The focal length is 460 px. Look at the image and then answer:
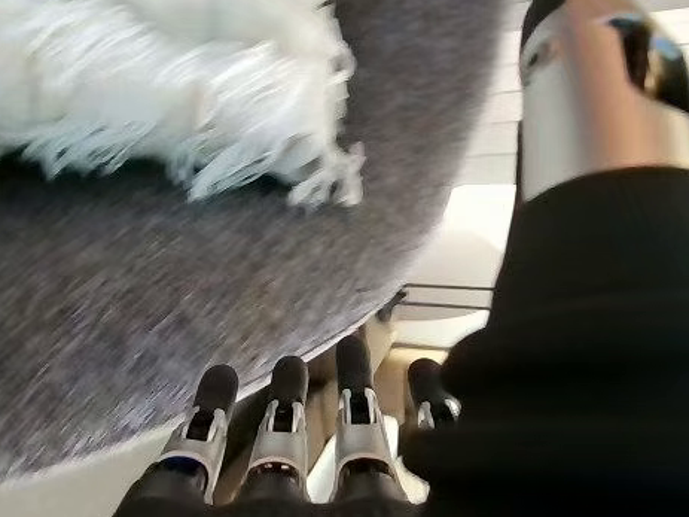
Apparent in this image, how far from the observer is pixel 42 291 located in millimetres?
188

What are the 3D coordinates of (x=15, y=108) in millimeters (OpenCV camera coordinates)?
(-161, -74, 216)

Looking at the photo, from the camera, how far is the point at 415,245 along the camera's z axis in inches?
14.37

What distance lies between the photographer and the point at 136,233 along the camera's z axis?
0.23 metres

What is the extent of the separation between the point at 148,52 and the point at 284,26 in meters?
0.08

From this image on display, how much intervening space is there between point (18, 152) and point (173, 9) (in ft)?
0.37

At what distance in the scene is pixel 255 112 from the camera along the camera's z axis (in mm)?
274

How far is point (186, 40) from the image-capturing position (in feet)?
0.78

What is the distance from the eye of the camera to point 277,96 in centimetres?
27.6

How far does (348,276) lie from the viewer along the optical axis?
0.31 metres

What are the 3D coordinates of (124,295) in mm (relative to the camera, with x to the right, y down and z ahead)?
(-102, 17, 207)

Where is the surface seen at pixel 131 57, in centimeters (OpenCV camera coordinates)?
(-10.7, -10.1, 22.5)

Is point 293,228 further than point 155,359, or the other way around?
point 293,228

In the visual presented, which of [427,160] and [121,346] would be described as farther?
[427,160]

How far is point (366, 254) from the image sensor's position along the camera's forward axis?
0.33 meters

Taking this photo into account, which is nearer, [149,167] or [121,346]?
[121,346]

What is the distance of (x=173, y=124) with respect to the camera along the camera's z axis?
0.26 meters

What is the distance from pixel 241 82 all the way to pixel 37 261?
0.14 metres

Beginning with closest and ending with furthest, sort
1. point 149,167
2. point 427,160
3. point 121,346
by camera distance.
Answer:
1. point 121,346
2. point 149,167
3. point 427,160

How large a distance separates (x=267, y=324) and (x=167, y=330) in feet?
0.19

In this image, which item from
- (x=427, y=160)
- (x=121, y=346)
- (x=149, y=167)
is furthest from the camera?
(x=427, y=160)

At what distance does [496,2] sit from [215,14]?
31.6cm

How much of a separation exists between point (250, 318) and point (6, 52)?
167 millimetres
